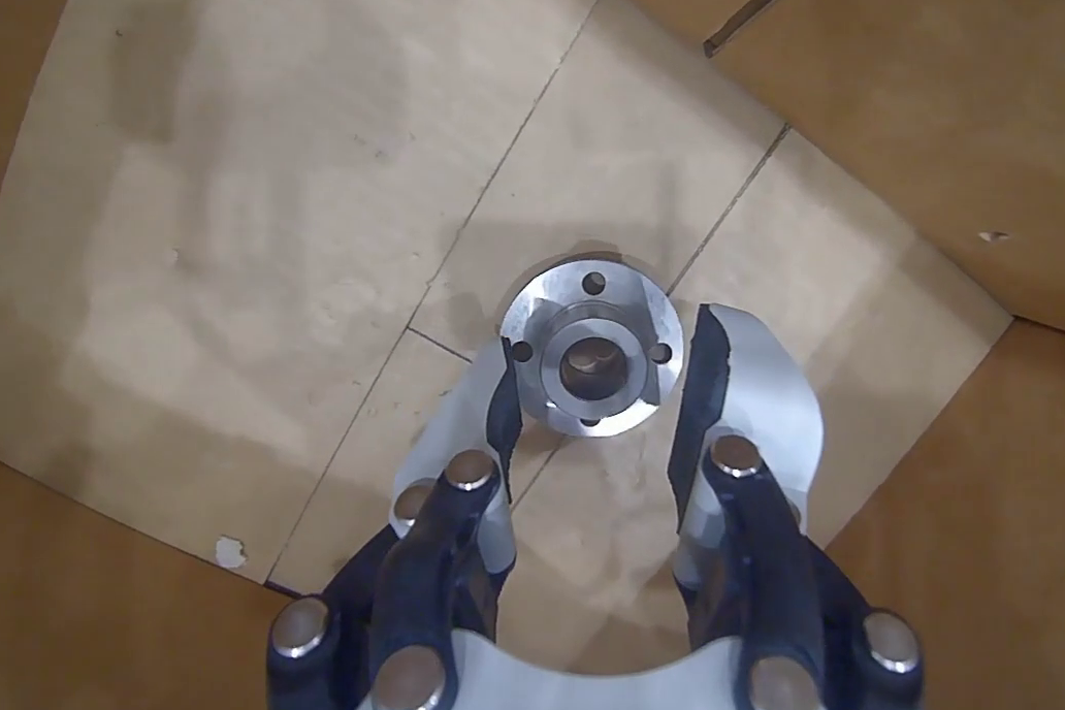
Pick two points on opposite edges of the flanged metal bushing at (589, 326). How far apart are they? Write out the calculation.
Physical size: about 5.3 cm
Opposite edges: (571, 260), (620, 431)
Size in pixels = sqrt((620 - 571)^2 + (431 - 260)^2) = 178 px
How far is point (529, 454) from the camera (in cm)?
16.4
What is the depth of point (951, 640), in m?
0.136
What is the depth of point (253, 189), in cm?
13.0
